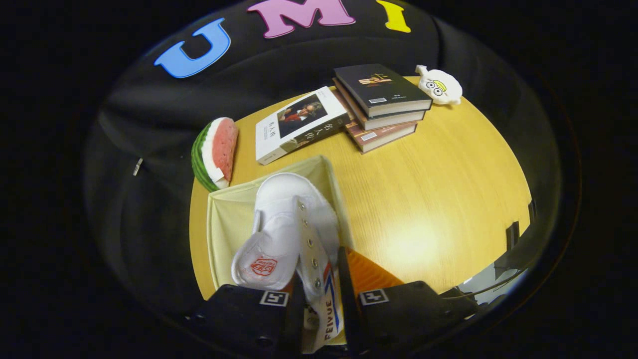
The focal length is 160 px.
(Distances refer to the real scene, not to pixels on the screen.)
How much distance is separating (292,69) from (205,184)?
59.0cm

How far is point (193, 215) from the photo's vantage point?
1.598 ft

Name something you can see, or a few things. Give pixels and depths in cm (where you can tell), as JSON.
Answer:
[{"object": "white plush toy", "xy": [439, 86], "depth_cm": 31.2}, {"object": "white book", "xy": [299, 124], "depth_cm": 37.5}, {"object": "watermelon-slice toy", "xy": [215, 152], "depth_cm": 38.0}, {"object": "cream storage box", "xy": [229, 219]}, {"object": "yellow wooden table", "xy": [423, 199], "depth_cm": 29.8}, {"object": "white canvas shoe", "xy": [286, 224]}]

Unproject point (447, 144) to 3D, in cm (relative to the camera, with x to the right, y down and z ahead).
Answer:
(32.8, -12.6, 32.9)

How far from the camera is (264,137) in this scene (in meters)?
0.41

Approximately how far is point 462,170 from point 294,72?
0.70 m

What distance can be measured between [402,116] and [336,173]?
0.22 m

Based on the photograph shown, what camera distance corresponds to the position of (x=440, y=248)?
24.6 centimetres

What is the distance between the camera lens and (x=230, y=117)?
1.975 feet

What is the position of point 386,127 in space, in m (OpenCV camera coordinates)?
(0.146, -0.155, 0.337)

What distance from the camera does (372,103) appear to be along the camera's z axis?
0.28m

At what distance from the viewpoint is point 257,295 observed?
0.202 ft

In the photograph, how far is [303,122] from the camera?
373 millimetres

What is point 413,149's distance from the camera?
0.35 meters

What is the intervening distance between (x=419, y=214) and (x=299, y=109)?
0.42 meters

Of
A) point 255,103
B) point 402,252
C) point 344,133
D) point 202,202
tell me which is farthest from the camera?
point 255,103

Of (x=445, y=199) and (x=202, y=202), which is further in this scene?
(x=202, y=202)

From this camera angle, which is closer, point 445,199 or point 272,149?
point 445,199
